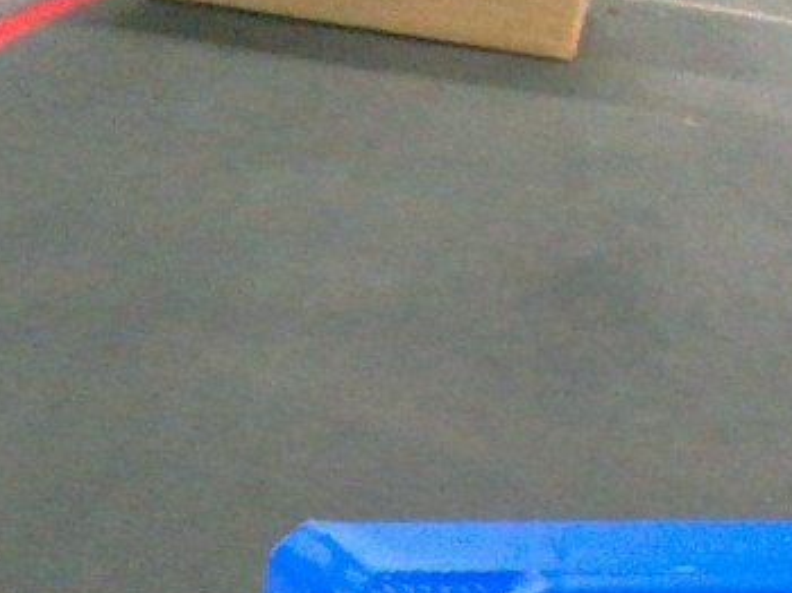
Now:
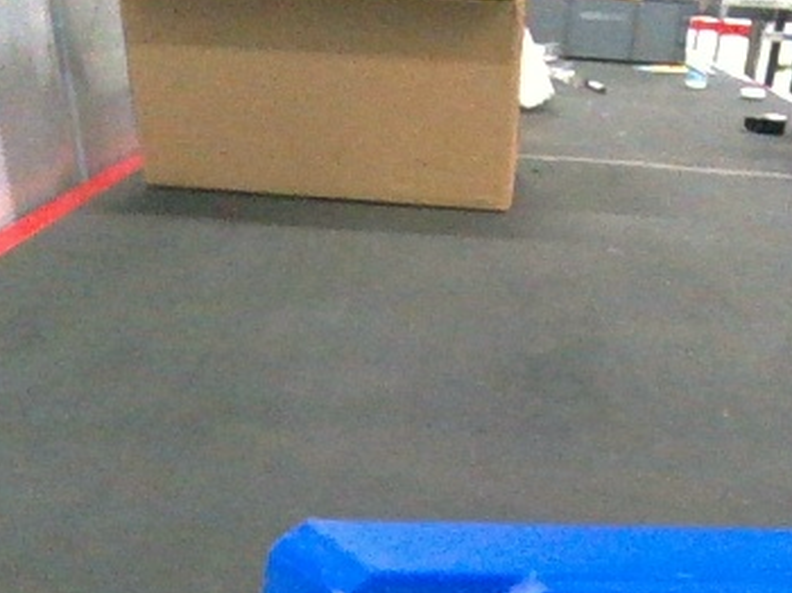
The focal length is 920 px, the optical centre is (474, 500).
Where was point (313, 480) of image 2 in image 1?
[256, 417]
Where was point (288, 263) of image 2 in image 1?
[292, 109]
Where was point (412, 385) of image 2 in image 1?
[411, 289]
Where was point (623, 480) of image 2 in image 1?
[657, 450]
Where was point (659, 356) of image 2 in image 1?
[728, 272]
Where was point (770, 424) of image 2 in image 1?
out of view
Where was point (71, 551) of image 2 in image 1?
out of view
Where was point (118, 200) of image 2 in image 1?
[107, 11]
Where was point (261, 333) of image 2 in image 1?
[238, 201]
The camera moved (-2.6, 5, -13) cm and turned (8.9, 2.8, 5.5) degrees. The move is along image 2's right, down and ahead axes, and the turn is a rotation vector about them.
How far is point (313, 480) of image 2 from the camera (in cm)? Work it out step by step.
Same point in image 1: (256, 417)
Lens distortion: small
Corrected for the turn = (256, 417) rotated by (-8.9, -2.8, -5.5) degrees = (208, 584)
Disparity in x = 208 - 313 = -105 px
Pixels from centre = 208 - 474 = -266 px
Depth = (focal length * move right - pixels from centre * move ahead) / disparity = (920 * (-2.6) - (-266) * (-13)) / (-105) = (-2392 - 3458) / (-105) = -5850 / (-105) = 55.7 cm
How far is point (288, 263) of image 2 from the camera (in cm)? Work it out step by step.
Same point in image 1: (292, 109)
Lens distortion: small
Corrected for the turn = (292, 109) rotated by (-8.9, -2.8, -5.5) degrees = (226, 285)
Disparity in x = 226 - 288 = -62 px
Pixels from centre = 226 - 474 = -248 px
Depth = (focal length * move right - pixels from centre * move ahead) / disparity = (920 * (-2.6) - (-248) * (-13)) / (-62) = (-2392 - 3224) / (-62) = -5616 / (-62) = 90.6 cm
